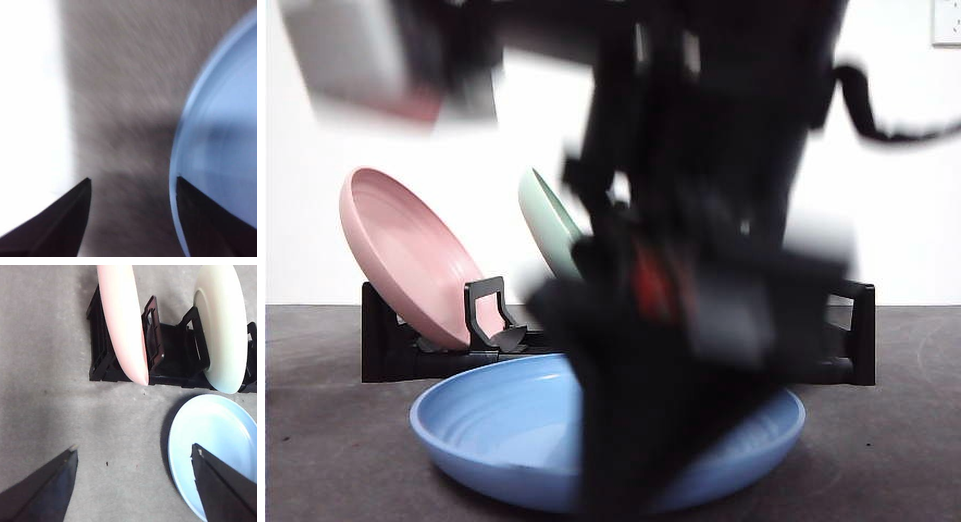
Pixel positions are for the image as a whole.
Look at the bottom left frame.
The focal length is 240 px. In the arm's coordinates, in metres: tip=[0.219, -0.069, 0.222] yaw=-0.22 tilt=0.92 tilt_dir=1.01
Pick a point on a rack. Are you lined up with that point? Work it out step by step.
Rack: at (174, 356)
Where the gripper would land if it went straight down: (67, 494)
Offset right in the image ≈ 0.149 m
Offset up in the image ≈ 0.225 m
Image right, in the arm's axes = (cos(yaw), sin(yaw)) = (cos(-0.22), sin(-0.22)) = (0.976, -0.218)
Image up, in the arm's axes = (-sin(yaw), cos(yaw)) = (0.218, 0.976)
Move = offset right × image right + offset up × image up = 0.149 × (0.976, -0.218) + 0.225 × (0.218, 0.976) = (0.194, 0.187) m
New position = tip + move = (0.219, -0.069) + (0.194, 0.187) = (0.413, 0.118) m
Distance to move = √(0.194² + 0.187²) = 0.269 m
Lined up (within 0.02 m)? 0.269 ≥ 0.02, so no
